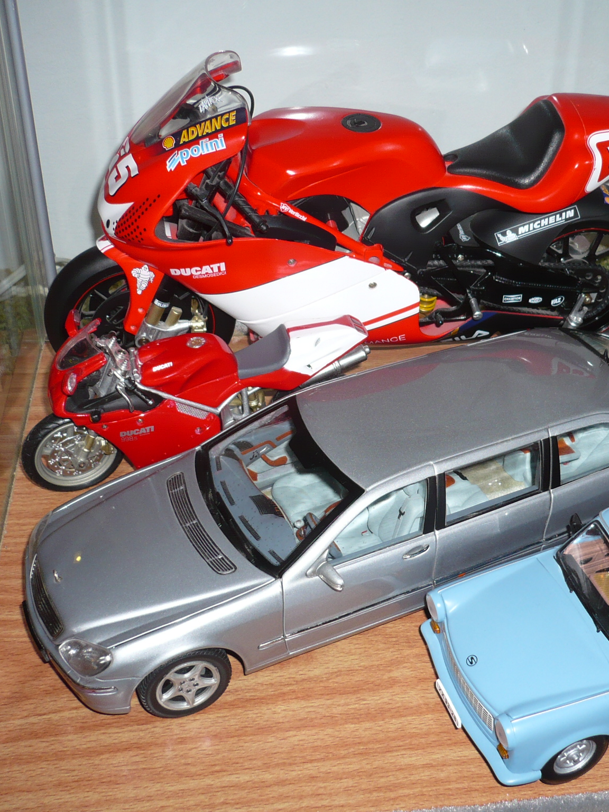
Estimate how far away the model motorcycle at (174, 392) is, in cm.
52.9
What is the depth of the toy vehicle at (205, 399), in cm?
52.9
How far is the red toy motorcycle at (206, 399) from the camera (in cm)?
52.9
